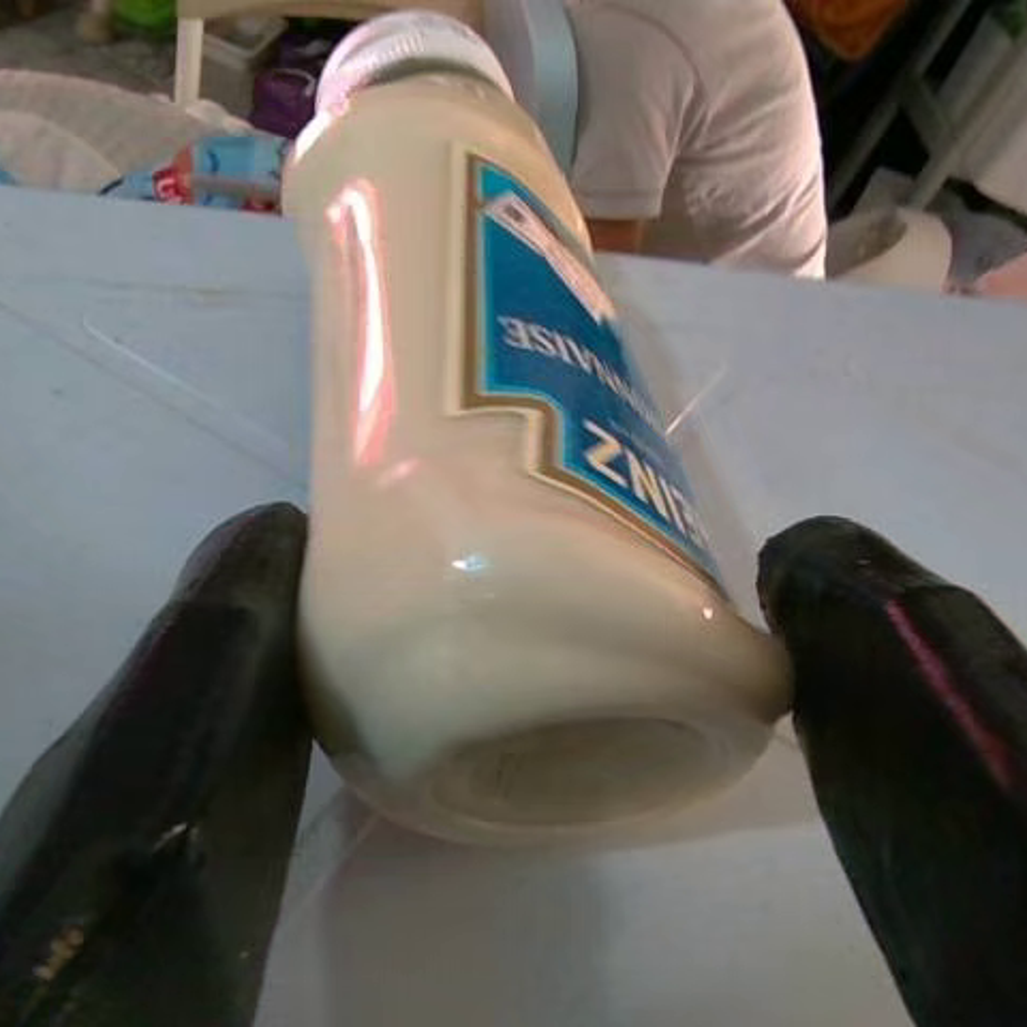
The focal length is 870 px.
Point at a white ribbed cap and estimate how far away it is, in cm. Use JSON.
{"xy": [401, 37], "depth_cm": 14.4}
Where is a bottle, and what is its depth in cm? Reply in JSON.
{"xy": [533, 664], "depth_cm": 7.2}
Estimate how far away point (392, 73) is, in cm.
13.7
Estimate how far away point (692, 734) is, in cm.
8.7
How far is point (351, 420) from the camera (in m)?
0.089
